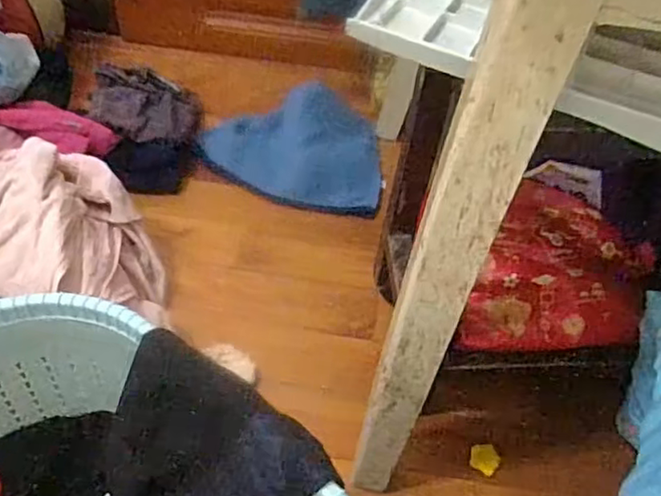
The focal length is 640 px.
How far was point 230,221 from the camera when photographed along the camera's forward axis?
1053 millimetres

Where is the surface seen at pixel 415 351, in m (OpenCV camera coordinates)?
(0.077, 0.095, 0.581)

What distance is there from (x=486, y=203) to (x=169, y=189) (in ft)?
2.367

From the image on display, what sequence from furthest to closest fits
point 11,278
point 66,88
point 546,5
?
point 66,88
point 11,278
point 546,5

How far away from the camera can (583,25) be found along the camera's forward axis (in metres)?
0.370

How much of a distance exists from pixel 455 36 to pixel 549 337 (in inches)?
14.49

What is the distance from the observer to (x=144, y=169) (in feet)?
3.486

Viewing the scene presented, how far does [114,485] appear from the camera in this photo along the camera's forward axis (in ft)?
1.902

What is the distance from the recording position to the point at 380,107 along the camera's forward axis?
3.749 feet

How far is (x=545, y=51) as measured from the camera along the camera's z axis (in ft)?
1.261

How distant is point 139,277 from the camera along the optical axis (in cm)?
87.3

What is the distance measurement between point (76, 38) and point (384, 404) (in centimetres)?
107.3

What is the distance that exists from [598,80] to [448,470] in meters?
0.504

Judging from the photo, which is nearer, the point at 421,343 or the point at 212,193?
the point at 421,343

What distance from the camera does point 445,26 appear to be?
52.6 centimetres

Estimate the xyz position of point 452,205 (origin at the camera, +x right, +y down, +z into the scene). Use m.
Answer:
(0.090, -0.032, 0.469)

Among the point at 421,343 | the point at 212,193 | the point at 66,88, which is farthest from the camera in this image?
the point at 66,88

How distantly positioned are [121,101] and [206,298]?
388 millimetres

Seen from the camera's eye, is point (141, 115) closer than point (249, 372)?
No

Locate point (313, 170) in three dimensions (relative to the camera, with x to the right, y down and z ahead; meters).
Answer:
(-0.030, -0.133, 1.094)

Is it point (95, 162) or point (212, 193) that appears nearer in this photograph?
point (95, 162)

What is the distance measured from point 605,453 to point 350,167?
0.595 metres

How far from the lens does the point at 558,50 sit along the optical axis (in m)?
0.382
